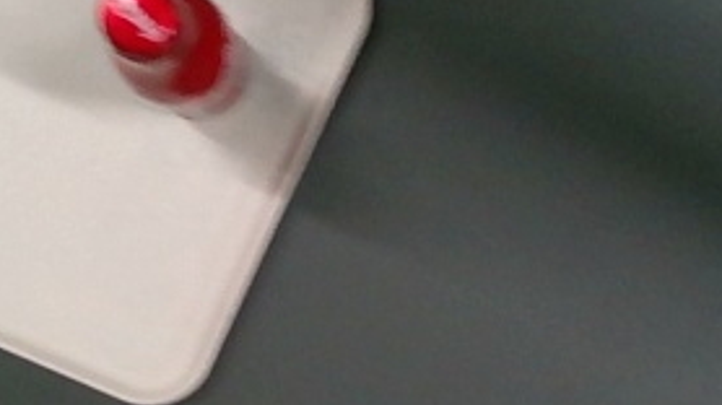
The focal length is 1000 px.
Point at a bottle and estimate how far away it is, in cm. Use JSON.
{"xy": [180, 53], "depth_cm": 42.4}
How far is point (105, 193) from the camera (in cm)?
53.4
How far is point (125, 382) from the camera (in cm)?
54.7
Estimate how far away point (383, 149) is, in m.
0.548
